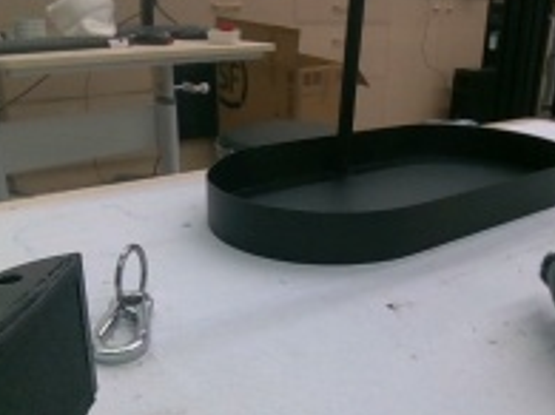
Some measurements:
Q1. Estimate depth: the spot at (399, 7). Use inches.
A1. 124.3 in

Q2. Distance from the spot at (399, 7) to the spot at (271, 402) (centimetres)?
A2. 319.3 cm

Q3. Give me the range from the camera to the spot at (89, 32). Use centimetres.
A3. 176.1 cm

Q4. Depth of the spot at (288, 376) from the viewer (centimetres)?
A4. 23.4 cm

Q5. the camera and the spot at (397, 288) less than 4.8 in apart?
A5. Nope

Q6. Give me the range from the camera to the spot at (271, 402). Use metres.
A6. 0.218 m

